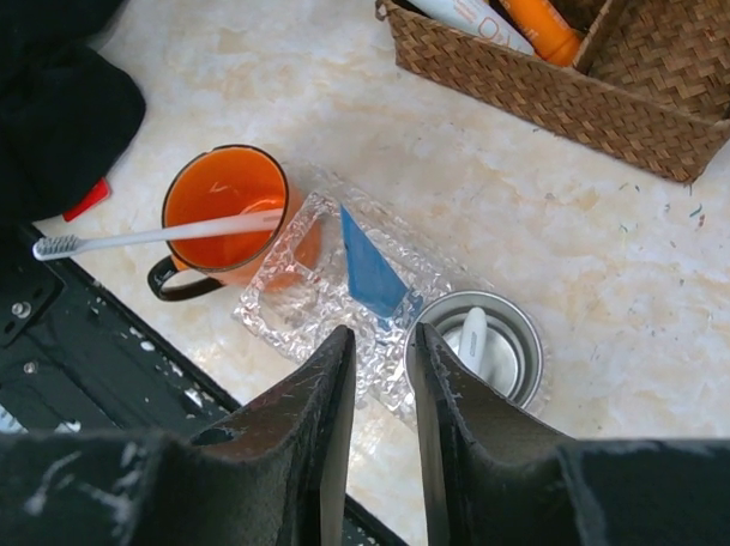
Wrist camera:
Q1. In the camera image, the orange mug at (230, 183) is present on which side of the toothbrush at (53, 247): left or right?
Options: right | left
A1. right

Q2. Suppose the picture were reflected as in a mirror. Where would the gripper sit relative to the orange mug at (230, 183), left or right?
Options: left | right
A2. left

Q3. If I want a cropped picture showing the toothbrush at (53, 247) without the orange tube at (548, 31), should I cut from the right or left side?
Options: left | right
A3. right

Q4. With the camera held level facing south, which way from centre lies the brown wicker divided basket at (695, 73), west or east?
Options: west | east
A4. west

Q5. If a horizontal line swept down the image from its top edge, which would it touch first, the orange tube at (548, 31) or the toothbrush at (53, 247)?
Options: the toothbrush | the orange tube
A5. the orange tube

